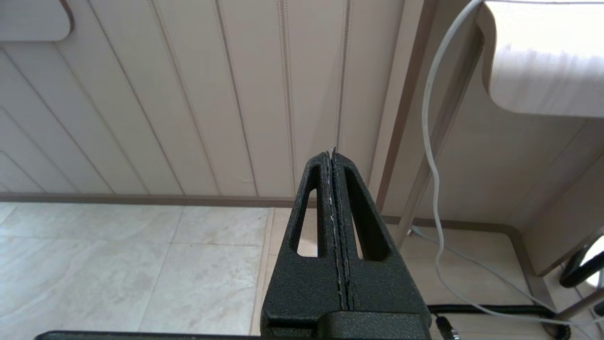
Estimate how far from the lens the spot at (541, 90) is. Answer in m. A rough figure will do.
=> 0.25 metres.
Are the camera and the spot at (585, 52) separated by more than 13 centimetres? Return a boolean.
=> True
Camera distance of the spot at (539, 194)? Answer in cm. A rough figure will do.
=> 81 centimetres.
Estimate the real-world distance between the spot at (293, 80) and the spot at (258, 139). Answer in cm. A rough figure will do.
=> 20 centimetres.
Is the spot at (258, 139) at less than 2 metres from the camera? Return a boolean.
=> True
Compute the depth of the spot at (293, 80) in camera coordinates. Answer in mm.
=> 684 millimetres.
